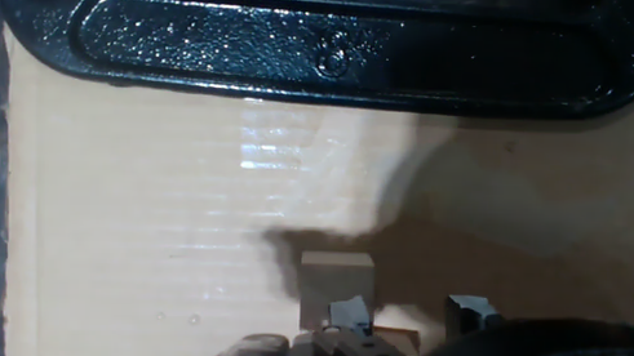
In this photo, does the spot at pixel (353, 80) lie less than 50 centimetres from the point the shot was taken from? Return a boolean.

true

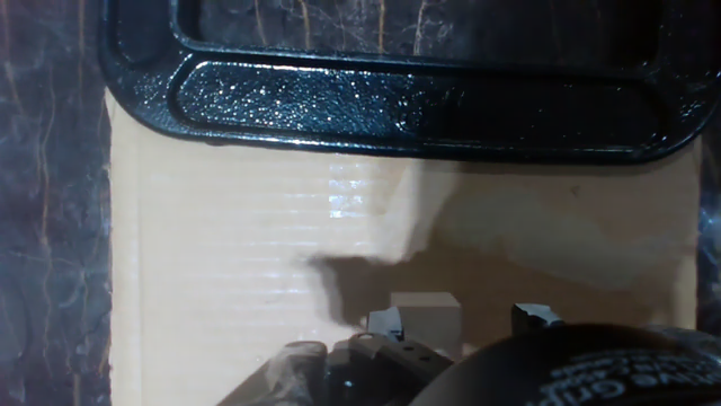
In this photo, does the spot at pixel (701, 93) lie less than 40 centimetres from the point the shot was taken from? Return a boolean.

true

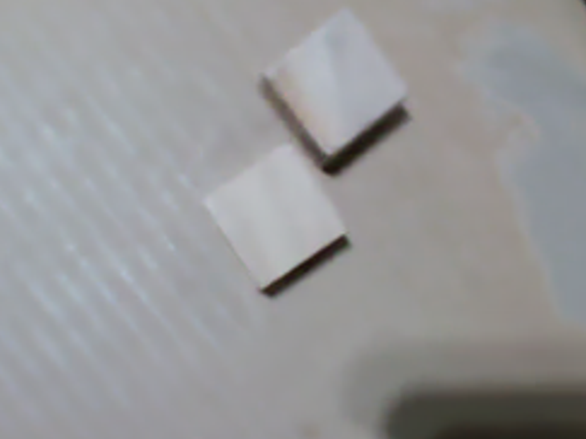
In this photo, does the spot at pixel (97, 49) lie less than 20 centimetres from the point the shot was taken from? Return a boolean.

false

